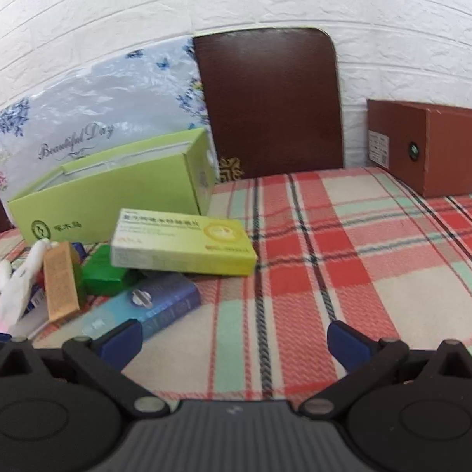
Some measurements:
How long is the yellow carton in actual size (mm)? -> ~119 mm
From where the camera stands, is the brown box @ (441, 149) or the yellow carton closer? -> the yellow carton
